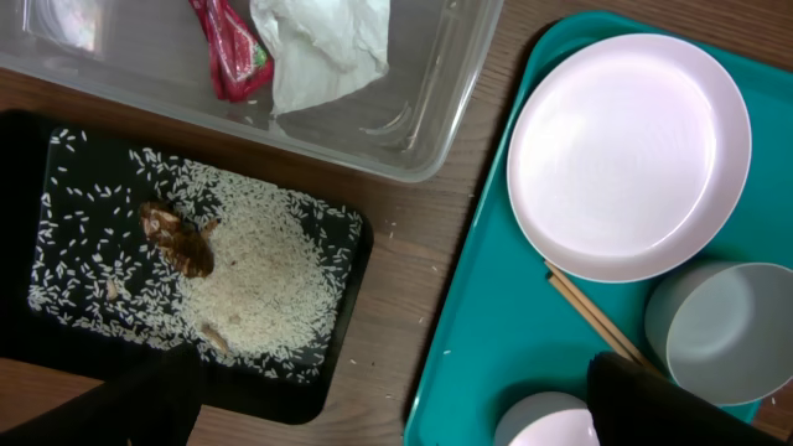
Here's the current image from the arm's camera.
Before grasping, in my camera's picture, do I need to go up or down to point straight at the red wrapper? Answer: Up
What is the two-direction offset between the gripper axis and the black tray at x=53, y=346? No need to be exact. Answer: 29 cm left; 16 cm down
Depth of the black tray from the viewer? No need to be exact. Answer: 33 cm
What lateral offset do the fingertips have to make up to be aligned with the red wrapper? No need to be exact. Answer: 11 cm left
